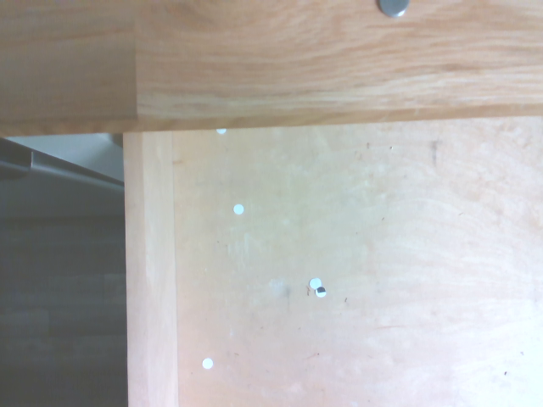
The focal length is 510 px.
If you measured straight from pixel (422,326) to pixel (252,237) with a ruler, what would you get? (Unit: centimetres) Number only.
13.9
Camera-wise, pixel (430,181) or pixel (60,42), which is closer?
pixel (60,42)
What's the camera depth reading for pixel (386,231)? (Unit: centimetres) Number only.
37.8
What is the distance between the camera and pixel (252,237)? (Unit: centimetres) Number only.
37.7
